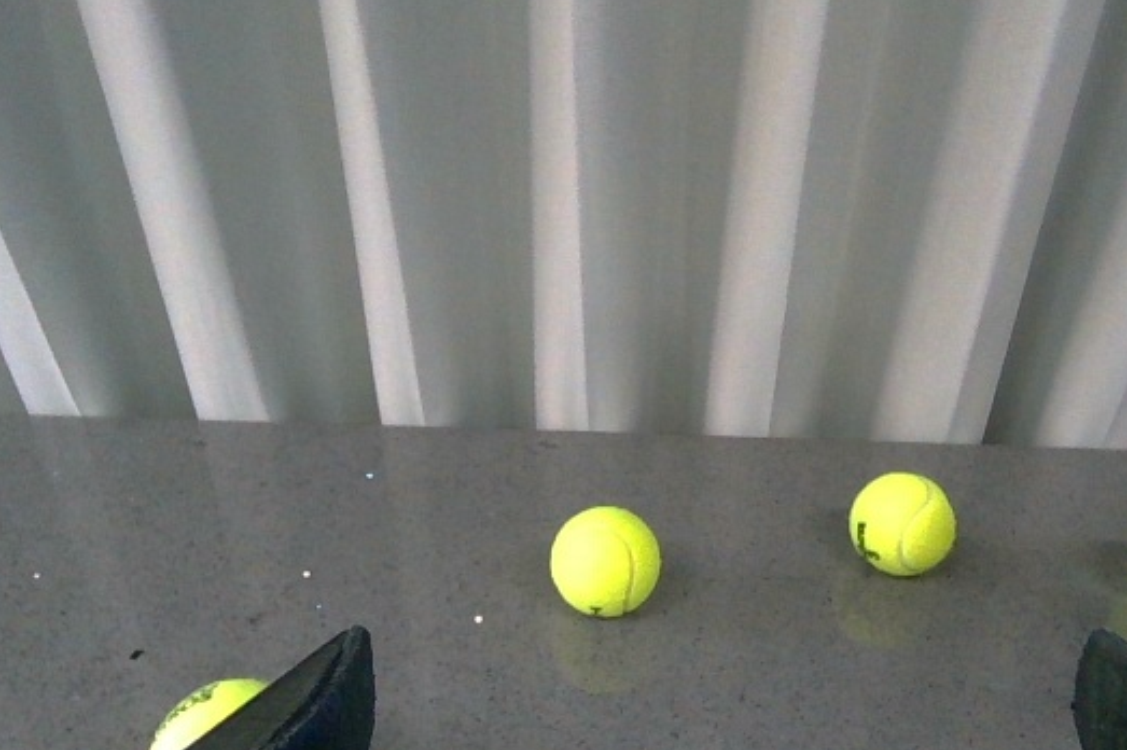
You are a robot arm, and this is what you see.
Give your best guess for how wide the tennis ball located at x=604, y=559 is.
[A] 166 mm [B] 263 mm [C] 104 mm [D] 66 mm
[D] 66 mm
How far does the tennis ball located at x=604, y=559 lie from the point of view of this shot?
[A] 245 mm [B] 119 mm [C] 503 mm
[C] 503 mm
